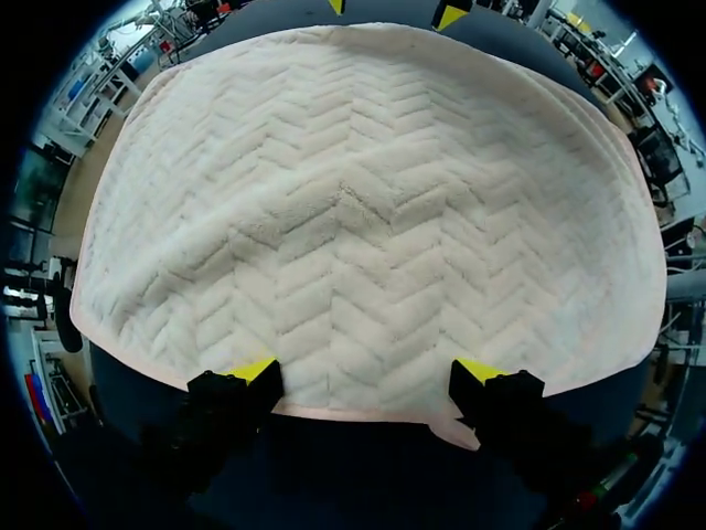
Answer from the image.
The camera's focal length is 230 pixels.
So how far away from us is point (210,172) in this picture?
10.6 centimetres
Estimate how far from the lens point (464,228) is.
10.8 centimetres
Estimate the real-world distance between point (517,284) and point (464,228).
4.3 centimetres
